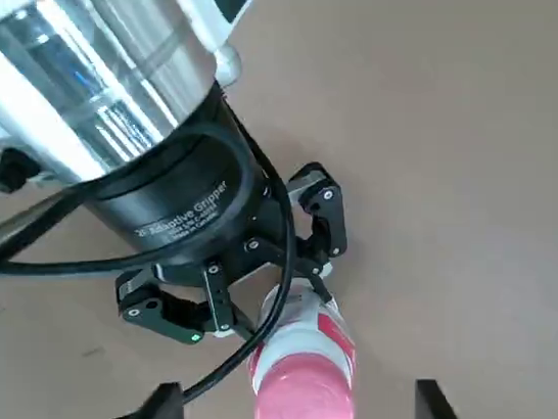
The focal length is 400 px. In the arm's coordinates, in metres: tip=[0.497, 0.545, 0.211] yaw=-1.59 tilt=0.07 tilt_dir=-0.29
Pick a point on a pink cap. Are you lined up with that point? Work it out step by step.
Pink cap: at (305, 412)
Spot straight below the gripper: (302, 383)
Gap right in the image ≈ 0.001 m
Gap up in the image ≈ -0.011 m
Image right, in the arm's axes = (cos(yaw), sin(yaw)) = (cos(-1.59), sin(-1.59)) = (-0.019, -1.000)
Image up, in the arm's axes = (-sin(yaw), cos(yaw)) = (1.000, -0.019)
Move = gap right * image right + gap up * image up = 0.001 * (-0.019, -1.000) + (-0.011) * (1.000, -0.019) = (-0.011, -0.001) m
Goal = tip + move = (0.497, 0.545) + (-0.011, -0.001) = (0.486, 0.544) m
Length of the move = sqrt((-0.011)^2 + (-0.001)^2) = 0.011 m
Lined up (within 0.02 m)? 0.011 < 0.02, so yes
